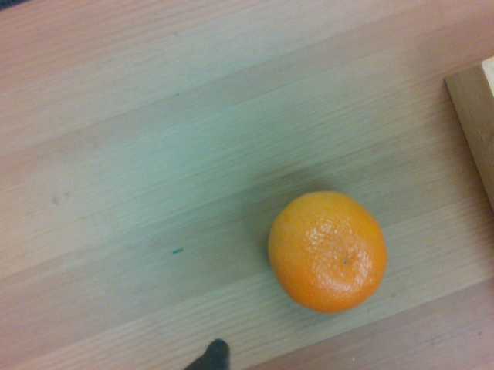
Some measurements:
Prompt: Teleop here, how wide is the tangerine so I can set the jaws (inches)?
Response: 1.9 inches

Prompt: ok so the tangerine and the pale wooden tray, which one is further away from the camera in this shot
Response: The pale wooden tray

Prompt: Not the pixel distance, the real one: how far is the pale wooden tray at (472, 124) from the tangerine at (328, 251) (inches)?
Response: 3.8 inches

